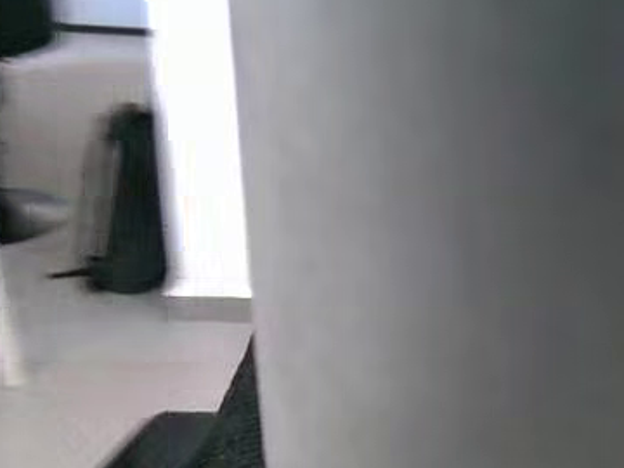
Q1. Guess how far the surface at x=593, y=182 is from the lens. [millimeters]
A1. Close to 41 mm.

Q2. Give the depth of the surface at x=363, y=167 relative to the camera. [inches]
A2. Its depth is about 1.9 in.

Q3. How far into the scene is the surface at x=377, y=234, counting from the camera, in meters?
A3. 0.048 m or so.

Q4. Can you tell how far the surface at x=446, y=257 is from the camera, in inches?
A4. Roughly 1.8 in from the viewpoint.

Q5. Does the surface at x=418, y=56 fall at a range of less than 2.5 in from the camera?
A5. yes

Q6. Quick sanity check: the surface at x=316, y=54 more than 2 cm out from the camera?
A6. yes

